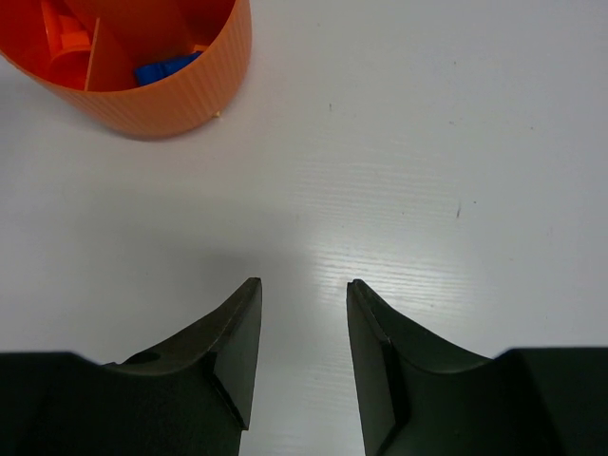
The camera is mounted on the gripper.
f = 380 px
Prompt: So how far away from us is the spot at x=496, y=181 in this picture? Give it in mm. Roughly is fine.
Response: About 306 mm.

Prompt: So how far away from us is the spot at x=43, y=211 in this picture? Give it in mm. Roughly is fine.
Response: About 282 mm.

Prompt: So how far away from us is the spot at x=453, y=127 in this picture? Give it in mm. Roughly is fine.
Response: About 307 mm.

